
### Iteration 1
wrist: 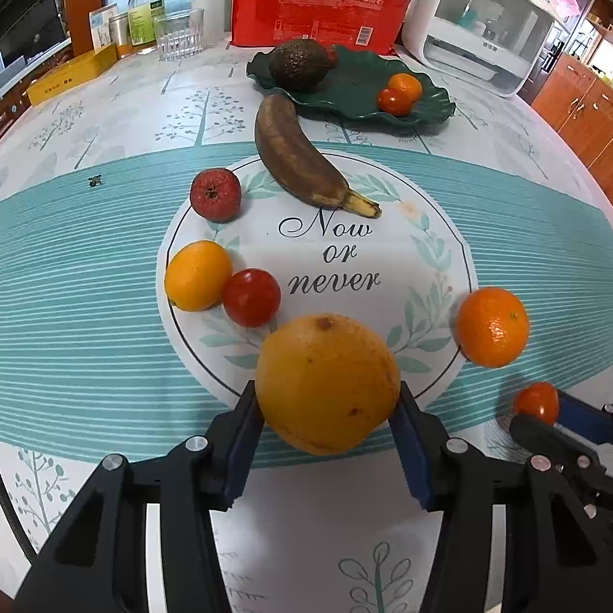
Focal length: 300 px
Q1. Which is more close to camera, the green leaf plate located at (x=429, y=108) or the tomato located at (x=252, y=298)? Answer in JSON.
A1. {"estimate": "tomato"}


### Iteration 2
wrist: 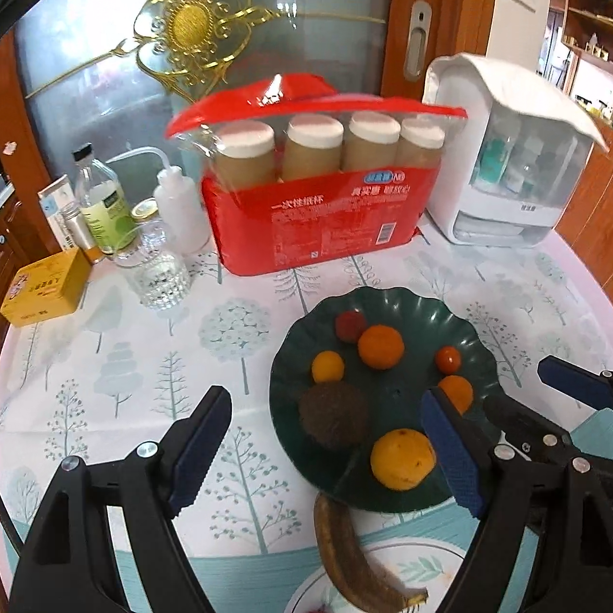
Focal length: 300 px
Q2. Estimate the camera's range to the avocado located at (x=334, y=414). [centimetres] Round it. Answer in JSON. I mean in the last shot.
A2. {"estimate_cm": 22}

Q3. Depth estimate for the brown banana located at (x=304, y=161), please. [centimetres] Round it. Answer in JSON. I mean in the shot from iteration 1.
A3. {"estimate_cm": 16}

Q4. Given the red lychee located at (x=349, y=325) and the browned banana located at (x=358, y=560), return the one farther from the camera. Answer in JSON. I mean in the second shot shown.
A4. {"estimate": "red lychee"}

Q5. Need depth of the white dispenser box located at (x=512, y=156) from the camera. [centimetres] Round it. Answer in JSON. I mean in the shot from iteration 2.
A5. {"estimate_cm": 32}

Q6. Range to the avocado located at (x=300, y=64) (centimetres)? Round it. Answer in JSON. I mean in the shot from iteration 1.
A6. {"estimate_cm": 21}

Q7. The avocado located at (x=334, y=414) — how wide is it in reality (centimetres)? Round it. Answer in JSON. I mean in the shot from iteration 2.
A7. {"estimate_cm": 6}

